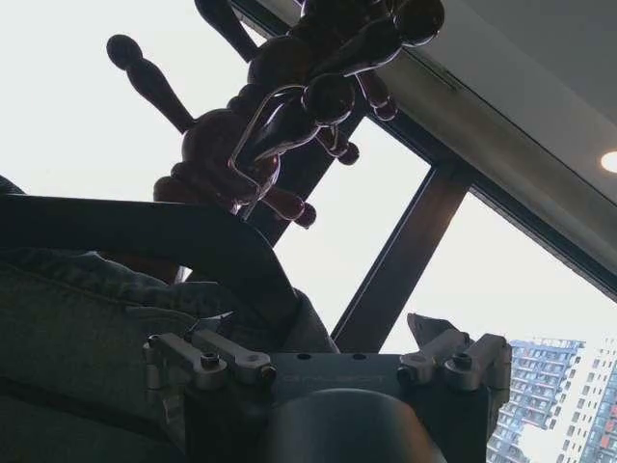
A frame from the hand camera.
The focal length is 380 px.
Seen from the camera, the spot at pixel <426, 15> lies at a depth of 23.3 centimeters.
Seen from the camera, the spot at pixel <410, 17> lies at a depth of 23.6 centimeters.
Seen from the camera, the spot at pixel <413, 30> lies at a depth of 24.0 centimeters.
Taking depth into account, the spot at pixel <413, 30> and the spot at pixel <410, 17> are 0.8 centimeters apart.
